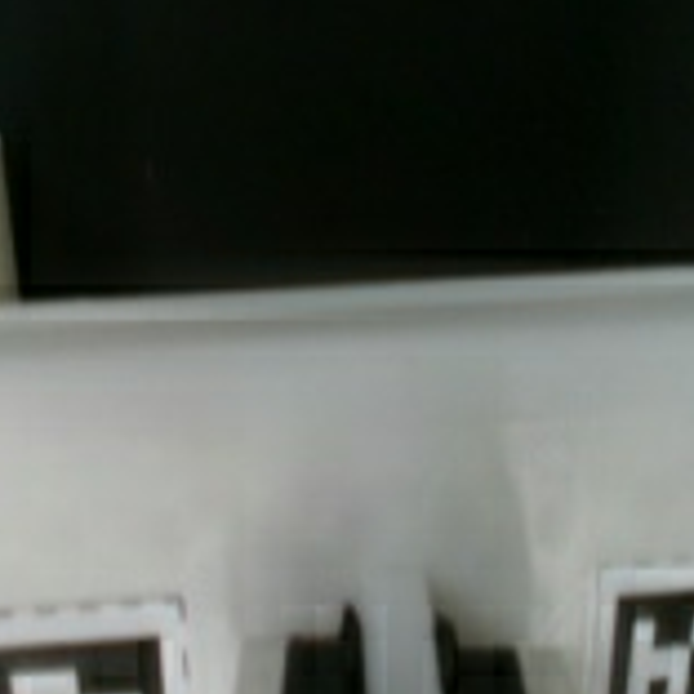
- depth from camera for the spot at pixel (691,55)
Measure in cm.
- about 12.5 cm
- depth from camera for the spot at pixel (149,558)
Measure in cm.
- about 10.8 cm
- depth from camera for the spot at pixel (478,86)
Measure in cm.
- about 12.6 cm
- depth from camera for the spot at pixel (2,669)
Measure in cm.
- about 11.2 cm
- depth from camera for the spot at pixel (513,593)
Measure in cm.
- about 11.2 cm
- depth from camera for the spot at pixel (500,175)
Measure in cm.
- about 13.1 cm
